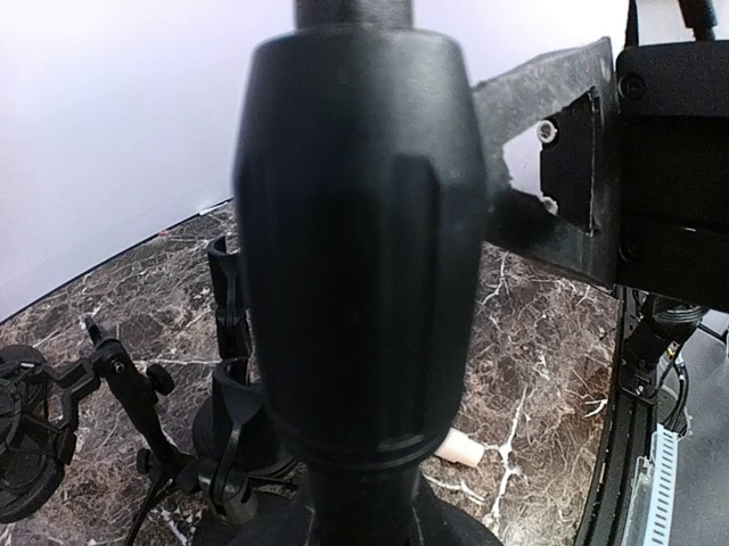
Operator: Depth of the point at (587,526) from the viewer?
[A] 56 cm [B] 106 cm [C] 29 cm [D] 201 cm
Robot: [C] 29 cm
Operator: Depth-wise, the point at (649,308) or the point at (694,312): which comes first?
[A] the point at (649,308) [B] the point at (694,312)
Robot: [B] the point at (694,312)
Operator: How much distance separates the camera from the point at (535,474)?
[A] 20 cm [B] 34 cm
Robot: [B] 34 cm
